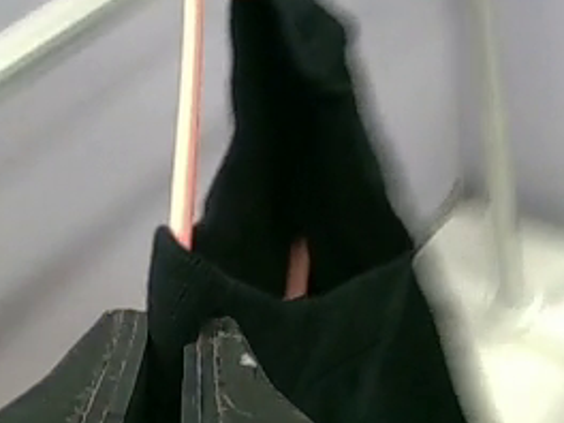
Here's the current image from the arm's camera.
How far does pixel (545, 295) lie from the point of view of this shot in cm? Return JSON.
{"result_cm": 91.1}

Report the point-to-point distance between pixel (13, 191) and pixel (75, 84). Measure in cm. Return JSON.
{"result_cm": 9.6}

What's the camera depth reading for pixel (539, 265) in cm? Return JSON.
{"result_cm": 94.9}

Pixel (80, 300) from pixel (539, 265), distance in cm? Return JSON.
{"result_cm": 51.7}

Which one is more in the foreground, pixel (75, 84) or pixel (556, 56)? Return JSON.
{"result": "pixel (75, 84)"}

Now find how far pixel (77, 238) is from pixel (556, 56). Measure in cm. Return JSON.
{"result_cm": 51.3}

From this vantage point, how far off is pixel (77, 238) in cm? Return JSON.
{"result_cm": 68.5}

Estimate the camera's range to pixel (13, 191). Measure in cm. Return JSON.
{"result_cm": 62.7}

